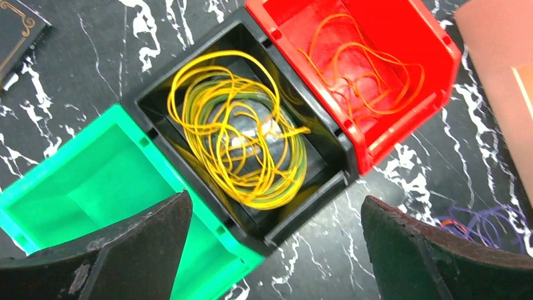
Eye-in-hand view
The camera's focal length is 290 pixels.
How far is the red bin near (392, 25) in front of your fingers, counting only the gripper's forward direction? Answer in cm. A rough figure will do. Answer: Close to 19 centimetres.
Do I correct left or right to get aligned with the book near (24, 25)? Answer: I'm going with left.
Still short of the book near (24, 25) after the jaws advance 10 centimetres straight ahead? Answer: yep
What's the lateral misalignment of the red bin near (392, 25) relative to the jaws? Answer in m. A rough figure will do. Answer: 0.11 metres right, approximately.
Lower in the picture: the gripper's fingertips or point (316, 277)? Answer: In the picture, point (316, 277) appears lower than the gripper's fingertips.
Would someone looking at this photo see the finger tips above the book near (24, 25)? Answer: Nope.
